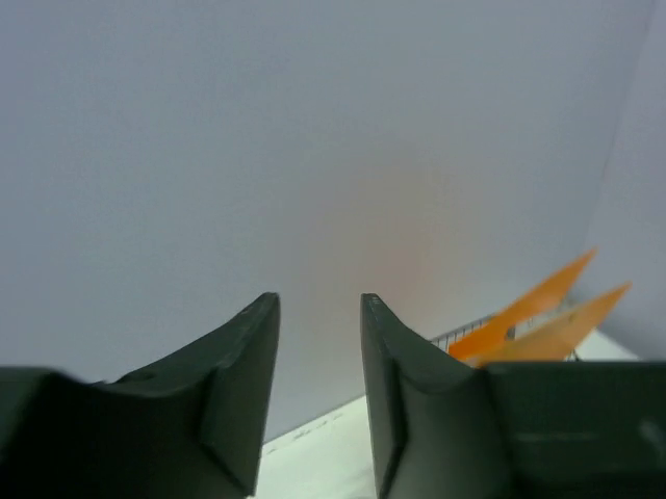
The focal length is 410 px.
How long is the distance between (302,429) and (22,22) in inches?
24.43

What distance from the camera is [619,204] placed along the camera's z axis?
0.729m

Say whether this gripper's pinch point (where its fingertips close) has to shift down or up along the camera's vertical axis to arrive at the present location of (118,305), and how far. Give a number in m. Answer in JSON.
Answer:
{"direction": "down", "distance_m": 0.039}

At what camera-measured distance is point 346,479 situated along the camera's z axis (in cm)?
59.8

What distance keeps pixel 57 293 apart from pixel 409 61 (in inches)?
17.94

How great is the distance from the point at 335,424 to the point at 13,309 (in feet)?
1.582

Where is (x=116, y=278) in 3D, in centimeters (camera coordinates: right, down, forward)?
(-23.3, 2.5, 42.8)

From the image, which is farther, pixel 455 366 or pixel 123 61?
pixel 123 61

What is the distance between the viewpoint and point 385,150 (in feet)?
1.666

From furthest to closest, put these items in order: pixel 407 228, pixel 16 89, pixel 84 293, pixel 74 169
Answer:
pixel 407 228 > pixel 84 293 > pixel 74 169 > pixel 16 89

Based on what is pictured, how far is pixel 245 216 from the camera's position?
463mm

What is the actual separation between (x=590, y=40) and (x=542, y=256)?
0.374 metres

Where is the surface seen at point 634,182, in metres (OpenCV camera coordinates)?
(0.516, -0.125, 0.695)

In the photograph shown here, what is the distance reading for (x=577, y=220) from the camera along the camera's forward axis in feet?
2.550

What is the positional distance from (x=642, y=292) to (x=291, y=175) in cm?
68.8

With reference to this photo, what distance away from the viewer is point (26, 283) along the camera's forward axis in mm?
389

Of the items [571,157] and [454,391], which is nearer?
[454,391]

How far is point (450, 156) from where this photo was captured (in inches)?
22.06

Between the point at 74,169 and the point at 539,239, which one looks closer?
the point at 74,169

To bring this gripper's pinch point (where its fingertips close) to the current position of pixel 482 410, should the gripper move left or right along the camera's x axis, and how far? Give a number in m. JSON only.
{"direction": "right", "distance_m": 0.020}

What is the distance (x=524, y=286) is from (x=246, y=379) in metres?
0.810

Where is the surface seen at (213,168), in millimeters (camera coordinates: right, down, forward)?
(-127, -89, 423)

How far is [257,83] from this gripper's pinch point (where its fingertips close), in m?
0.324

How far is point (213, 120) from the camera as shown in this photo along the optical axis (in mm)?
400

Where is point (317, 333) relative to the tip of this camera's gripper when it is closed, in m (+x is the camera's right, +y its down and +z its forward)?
(-0.021, 0.099, 0.451)

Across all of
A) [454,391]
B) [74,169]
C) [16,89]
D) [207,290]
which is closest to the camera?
[454,391]

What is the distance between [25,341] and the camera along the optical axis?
41.4cm
